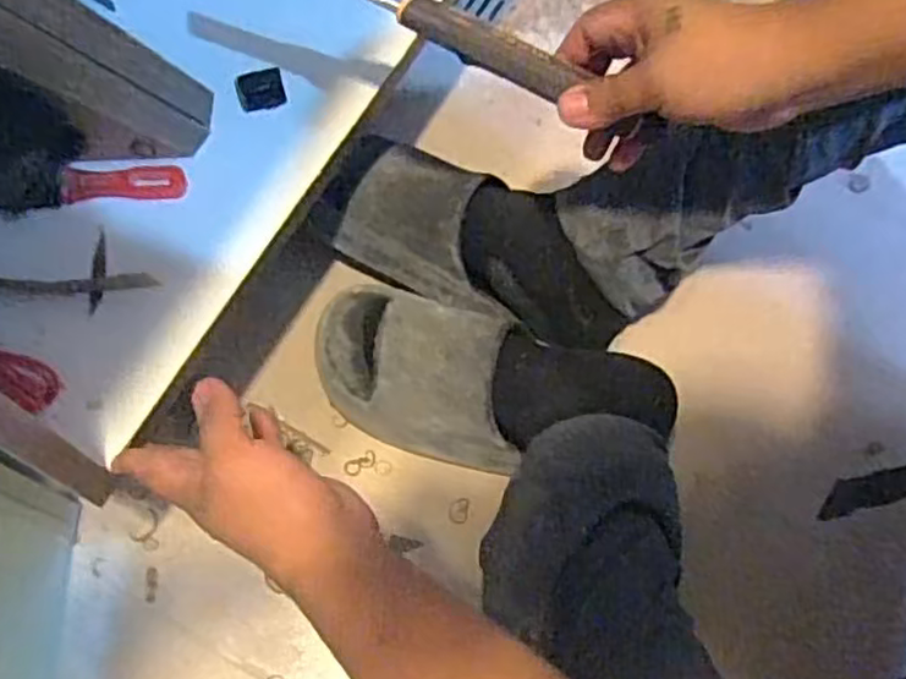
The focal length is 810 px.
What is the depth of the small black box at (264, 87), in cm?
56.1
